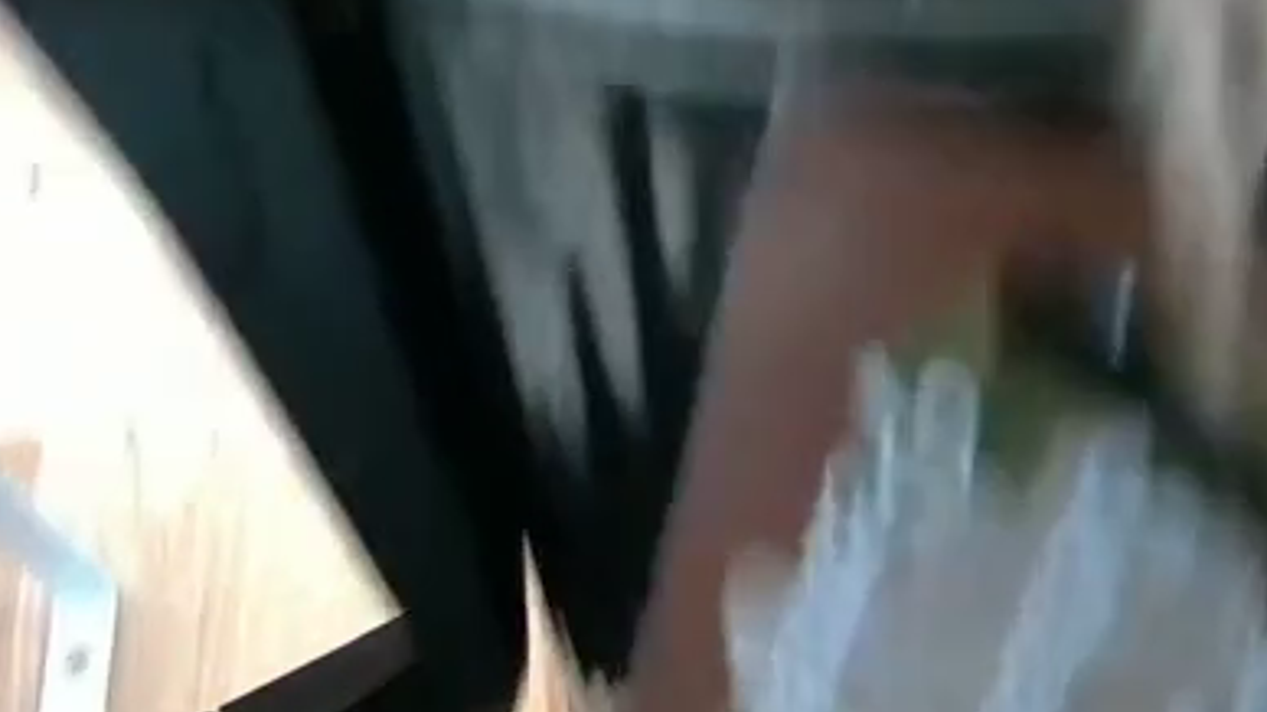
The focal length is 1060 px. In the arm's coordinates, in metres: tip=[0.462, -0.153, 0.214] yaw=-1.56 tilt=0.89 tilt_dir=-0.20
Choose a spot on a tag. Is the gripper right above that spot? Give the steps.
Tag: at (1040, 576)
Where the gripper would land: (882, 607)
Gap right in the picture ≈ -0.007 m (measured in the arm's xy plane; from this camera angle, the point appears right of the landing spot)
Gap up in the picture ≈ -0.015 m (measured in the arm's xy plane; from this camera angle, the point appears above the landing spot)
Picture right, in the arm's axes = (cos(yaw), sin(yaw)) = (cos(-1.56), sin(-1.56)) = (0.011, -1.000)
Picture up, in the arm's axes = (-sin(yaw), cos(yaw)) = (1.000, 0.011)
Move = gap right × picture right + gap up × picture up = -0.007 × (0.011, -1.000) + (-0.015) × (1.000, 0.011) = (-0.015, 0.007) m
New position = tip + move = (0.462, -0.153) + (-0.015, 0.007) = (0.447, -0.146) m
Length of the move = √((-0.015)² + 0.007²) = 0.017 m
Lined up (within 0.02 m)? 0.017 < 0.02, so yes
